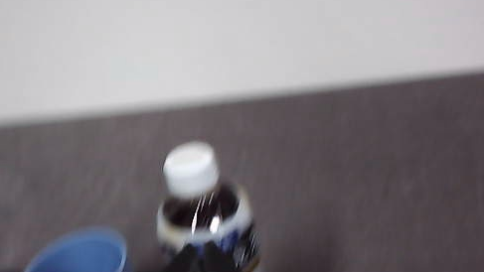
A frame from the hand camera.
How far do I shift left or right to line up with the bottle (cm)?
0.4 cm to the right
How far must you still advance to be level with the bottle?
Options: 19.9 cm | 13.2 cm
13.2 cm
